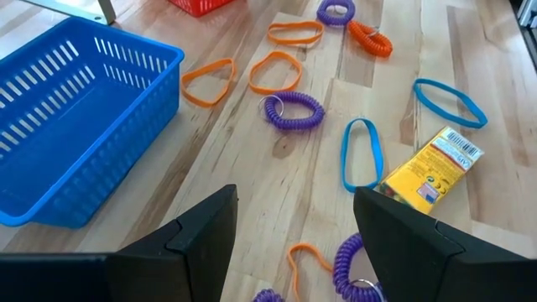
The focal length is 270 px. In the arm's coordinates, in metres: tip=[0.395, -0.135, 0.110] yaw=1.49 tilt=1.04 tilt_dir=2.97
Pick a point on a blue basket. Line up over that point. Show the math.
Blue basket: at (90, 78)
Where the gripper would land: (265, 267)
Gap right in the picture: about -0.170 m
Gap up in the picture: about 0.158 m
Picture right, in the arm's axes = (cos(yaw), sin(yaw)) = (cos(1.49), sin(1.49)) = (0.081, 0.997)
Picture up, in the arm's axes = (-sin(yaw), cos(yaw)) = (-0.997, 0.081)
Move = gap right * picture right + gap up * picture up = -0.170 * (0.081, 0.997) + 0.158 * (-0.997, 0.081) = (-0.171, -0.157) m
New position = tip + move = (0.395, -0.135) + (-0.171, -0.157) = (0.224, -0.292) m
Length of the move = sqrt((-0.171)^2 + (-0.157)^2) = 0.232 m
Lined up before the move (within 0.02 m)? 0.232 >= 0.02, so no
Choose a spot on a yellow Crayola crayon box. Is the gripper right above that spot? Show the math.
Yellow Crayola crayon box: at (422, 179)
Where the gripper would land: (265, 267)
Gap right in the picture: about 0.116 m
Gap up in the picture: about 0.062 m
Picture right, in the arm's axes = (cos(yaw), sin(yaw)) = (cos(1.49), sin(1.49)) = (0.081, 0.997)
Picture up, in the arm's axes = (-sin(yaw), cos(yaw)) = (-0.997, 0.081)
Move = gap right * picture right + gap up * picture up = 0.116 * (0.081, 0.997) + 0.062 * (-0.997, 0.081) = (-0.052, 0.121) m
New position = tip + move = (0.395, -0.135) + (-0.052, 0.121) = (0.343, -0.014) m
Length of the move = sqrt((-0.052)^2 + 0.121^2) = 0.132 m
Lined up (within 0.02 m)? 0.132 >= 0.02, so no
